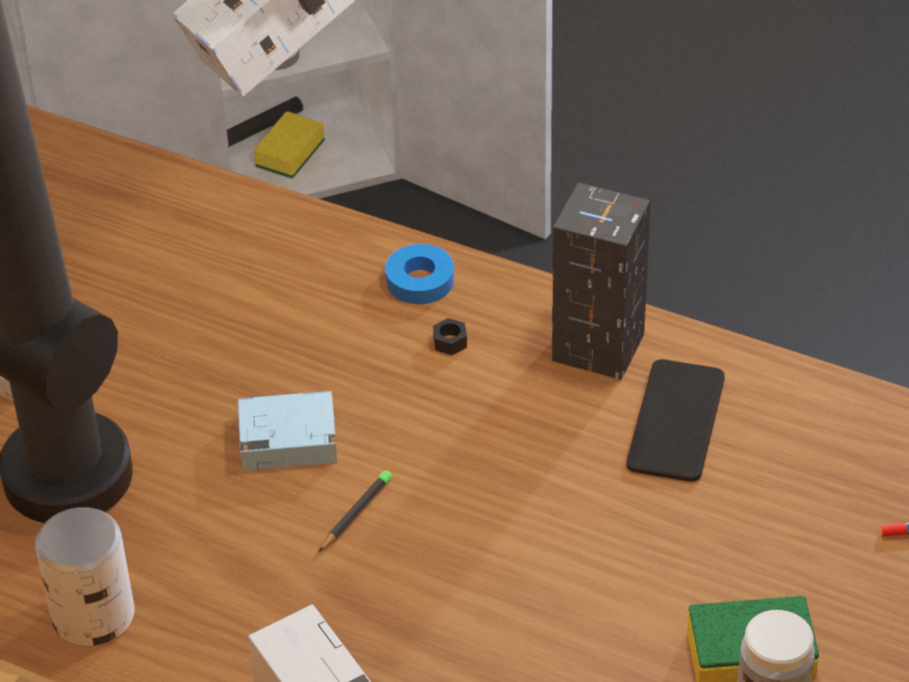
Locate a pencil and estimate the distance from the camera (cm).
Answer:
(356,509), 227.5 cm

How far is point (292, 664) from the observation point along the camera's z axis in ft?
6.806

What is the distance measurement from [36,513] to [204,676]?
0.245m

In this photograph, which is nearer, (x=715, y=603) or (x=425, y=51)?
(x=715, y=603)

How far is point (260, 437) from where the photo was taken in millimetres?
2318

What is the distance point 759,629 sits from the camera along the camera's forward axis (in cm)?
201.3

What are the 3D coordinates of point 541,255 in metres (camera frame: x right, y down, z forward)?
(0.124, -0.123, 3.516)

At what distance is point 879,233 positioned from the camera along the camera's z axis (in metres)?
3.533

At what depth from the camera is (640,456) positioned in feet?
7.601

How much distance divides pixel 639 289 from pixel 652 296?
108.6 centimetres

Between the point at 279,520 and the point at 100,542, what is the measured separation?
21.4 centimetres

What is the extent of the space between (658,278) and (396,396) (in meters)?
1.148

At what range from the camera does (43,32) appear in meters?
3.229

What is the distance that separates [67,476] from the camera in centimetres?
227.0

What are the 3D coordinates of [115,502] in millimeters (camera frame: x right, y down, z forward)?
(-317, 151, 2291)

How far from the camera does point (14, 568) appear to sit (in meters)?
2.246

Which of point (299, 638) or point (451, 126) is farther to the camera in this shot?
point (451, 126)

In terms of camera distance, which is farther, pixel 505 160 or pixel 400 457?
pixel 505 160
